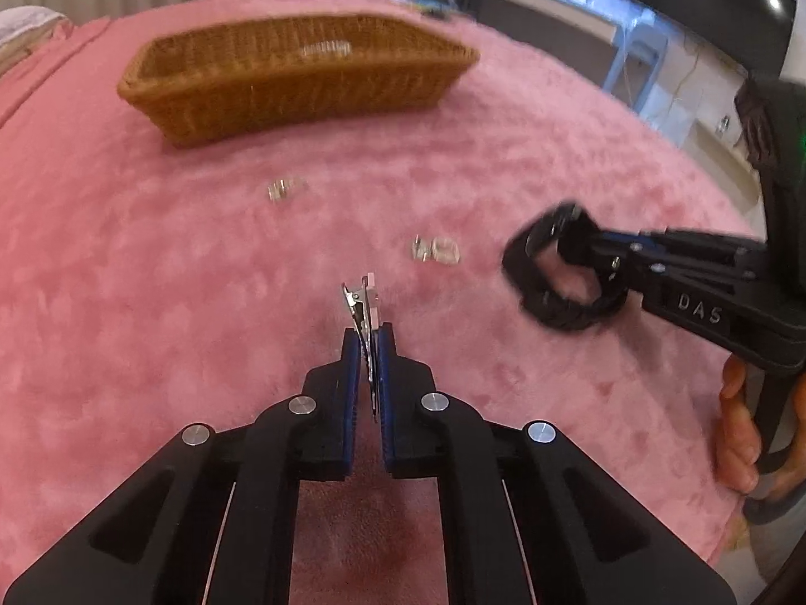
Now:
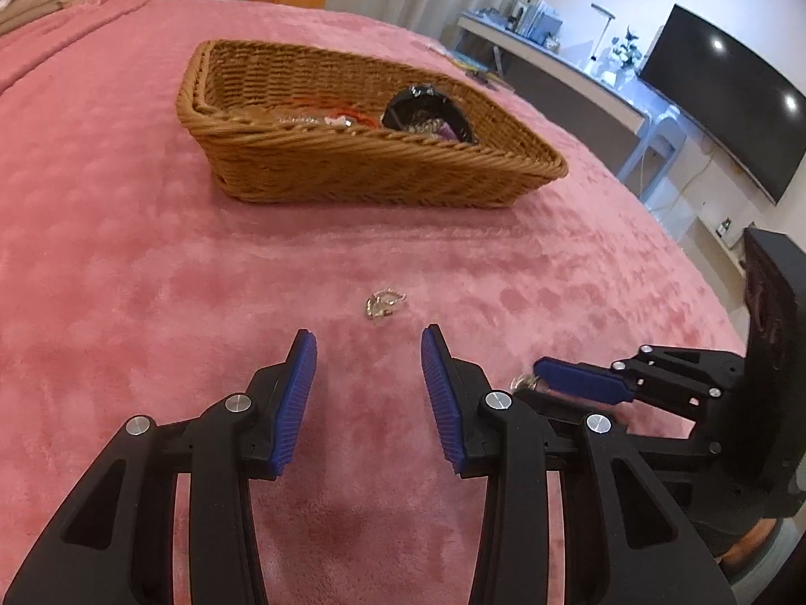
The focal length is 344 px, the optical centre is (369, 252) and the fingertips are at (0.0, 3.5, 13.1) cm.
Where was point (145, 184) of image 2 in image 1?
[112, 157]
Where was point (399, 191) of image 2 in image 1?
[310, 107]
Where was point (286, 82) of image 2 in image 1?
[221, 54]
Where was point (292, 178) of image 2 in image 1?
[211, 115]
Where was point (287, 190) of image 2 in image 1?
[211, 126]
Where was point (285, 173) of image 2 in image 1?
[203, 111]
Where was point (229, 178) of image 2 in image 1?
[166, 128]
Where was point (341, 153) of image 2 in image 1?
[243, 83]
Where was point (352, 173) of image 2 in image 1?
[262, 101]
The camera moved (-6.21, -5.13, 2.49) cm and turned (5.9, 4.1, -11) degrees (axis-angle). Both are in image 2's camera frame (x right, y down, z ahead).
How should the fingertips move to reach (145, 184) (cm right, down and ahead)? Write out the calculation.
Same point in image 1: (112, 157)
Lens distortion: too large to triangulate
Estimated depth: about 17.4 cm
Right of the camera: about -13.7 cm
Down from the camera: about -4.1 cm
From the fingertips = (right, down, depth) - fingertips = (-13.7, -4.1, 17.4) - (0.0, 3.5, 13.1) = (-13.7, -7.6, 4.3) cm
Is that point where the fingertips would close? no
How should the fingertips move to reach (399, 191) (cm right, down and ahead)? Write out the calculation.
Same point in image 1: (310, 107)
Lens distortion: small
Corrected for the turn = (310, 107) rotated by (-5.9, -4.1, 11) degrees = (312, 135)
Disparity in x = 312 - 399 = -87 px
Pixels from centre = 312 - 369 = -57 px
Depth = (focal length * move right - pixels from centre * move ahead) / disparity = (344 * (-6.21) - (-57) * 2.49) / (-87) = (-2136.24 - (-141.93)) / (-87) = -1994.31 / (-87) = 22.9 cm
Right of the camera = (x - centre x) * depth / focal length = (399 - 369) * 22.9 / 344 = 2.0 cm
Down from the camera = (y - centre y) * depth / focal length = (191 - 252) * 22.9 / 344 = -4.1 cm
From the fingertips = (right, down, depth) - fingertips = (2.0, -4.1, 22.9) - (0.0, 3.5, 13.1) = (2.0, -7.6, 9.8) cm
Is that point where the fingertips would close? no
